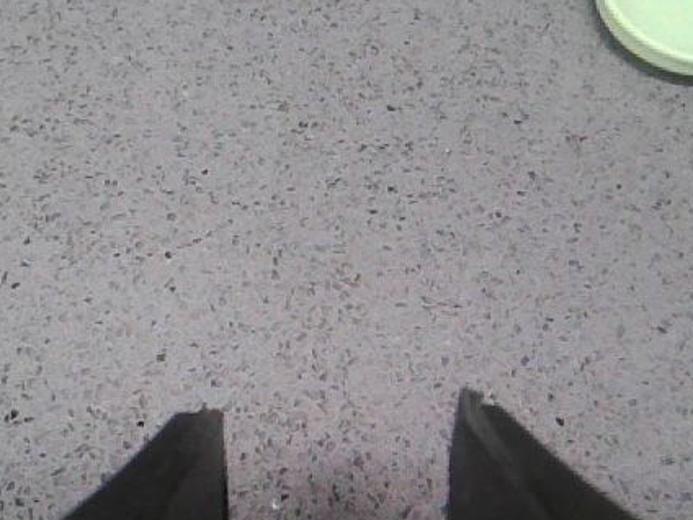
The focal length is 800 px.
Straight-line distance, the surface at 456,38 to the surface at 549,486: 23.2 cm.
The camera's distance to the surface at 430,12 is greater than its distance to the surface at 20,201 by 5.8 cm.
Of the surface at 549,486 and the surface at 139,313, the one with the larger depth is the surface at 139,313.
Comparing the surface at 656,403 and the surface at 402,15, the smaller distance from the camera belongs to the surface at 656,403.
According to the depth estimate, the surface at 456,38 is 29.6 cm from the camera.
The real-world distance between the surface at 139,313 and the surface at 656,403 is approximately 15.1 cm.
